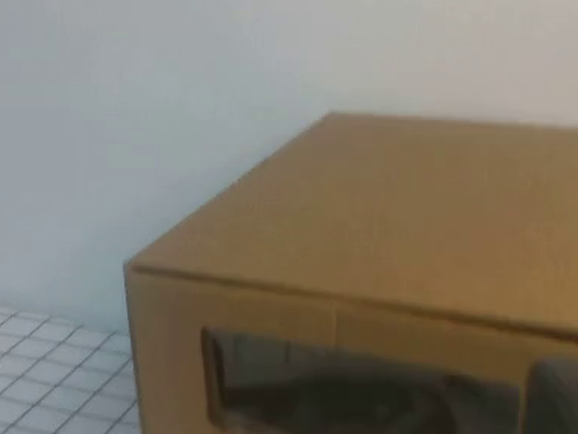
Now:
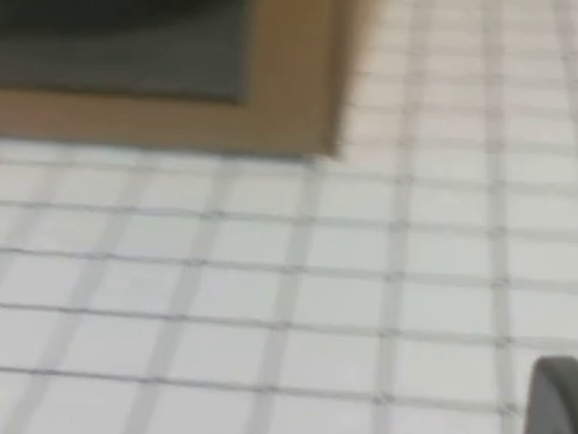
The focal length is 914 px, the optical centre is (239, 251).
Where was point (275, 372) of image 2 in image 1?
out of view
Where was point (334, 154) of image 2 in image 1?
out of view
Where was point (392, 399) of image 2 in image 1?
out of view
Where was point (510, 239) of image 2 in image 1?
out of view
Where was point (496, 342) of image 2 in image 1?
out of view
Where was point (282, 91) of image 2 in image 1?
out of view
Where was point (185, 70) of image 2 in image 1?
out of view
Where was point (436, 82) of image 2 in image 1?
out of view
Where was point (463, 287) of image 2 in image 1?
out of view
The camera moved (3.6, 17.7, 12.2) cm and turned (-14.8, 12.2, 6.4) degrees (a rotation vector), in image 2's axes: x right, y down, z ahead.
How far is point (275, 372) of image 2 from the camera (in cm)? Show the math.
In image 1: out of view, so can't triangulate
Depth ≈ 38.6 cm
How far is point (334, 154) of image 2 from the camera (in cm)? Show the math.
In image 1: out of view, so can't triangulate
Depth ≈ 50.8 cm
